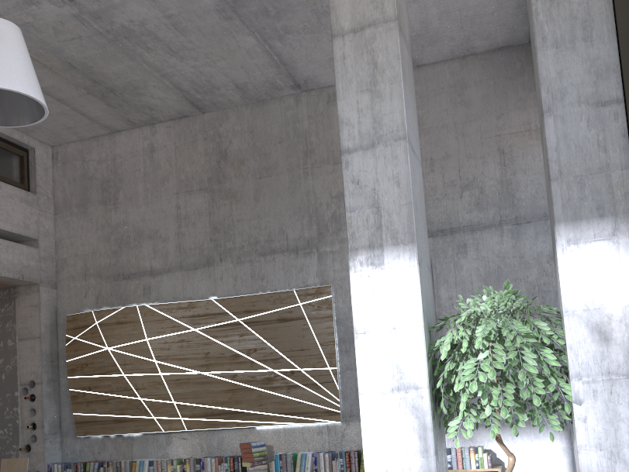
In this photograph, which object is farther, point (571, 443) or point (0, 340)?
point (0, 340)

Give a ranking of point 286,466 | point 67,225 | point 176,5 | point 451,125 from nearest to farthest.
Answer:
point 176,5, point 286,466, point 451,125, point 67,225

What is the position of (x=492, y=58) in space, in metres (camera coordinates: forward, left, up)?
(7.55, -1.88, 1.85)

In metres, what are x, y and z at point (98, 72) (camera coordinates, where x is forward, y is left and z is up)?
(7.36, 2.25, 1.68)

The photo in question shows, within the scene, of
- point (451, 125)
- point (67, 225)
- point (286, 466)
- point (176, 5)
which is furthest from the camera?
point (67, 225)

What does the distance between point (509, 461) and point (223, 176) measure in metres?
5.37

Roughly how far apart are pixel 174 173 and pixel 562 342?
5892mm

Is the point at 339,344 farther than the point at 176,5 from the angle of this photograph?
Yes

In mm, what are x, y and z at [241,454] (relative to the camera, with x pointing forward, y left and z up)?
(7206, 800, -2388)

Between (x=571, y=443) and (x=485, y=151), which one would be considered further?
(x=485, y=151)

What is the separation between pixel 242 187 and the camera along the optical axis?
322 inches

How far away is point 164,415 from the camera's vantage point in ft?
25.5

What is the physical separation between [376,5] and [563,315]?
7.00 feet

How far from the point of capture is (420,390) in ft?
12.2

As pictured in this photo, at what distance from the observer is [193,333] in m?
7.85

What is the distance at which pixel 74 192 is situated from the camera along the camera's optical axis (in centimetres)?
891

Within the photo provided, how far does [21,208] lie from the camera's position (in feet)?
27.5

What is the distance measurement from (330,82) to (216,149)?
5.12 ft

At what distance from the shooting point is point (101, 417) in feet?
26.3

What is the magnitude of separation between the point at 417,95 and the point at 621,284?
457 cm

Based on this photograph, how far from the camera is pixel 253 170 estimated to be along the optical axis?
8168 mm

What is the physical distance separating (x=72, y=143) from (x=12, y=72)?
20.5 ft

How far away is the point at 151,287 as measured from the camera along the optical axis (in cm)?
830
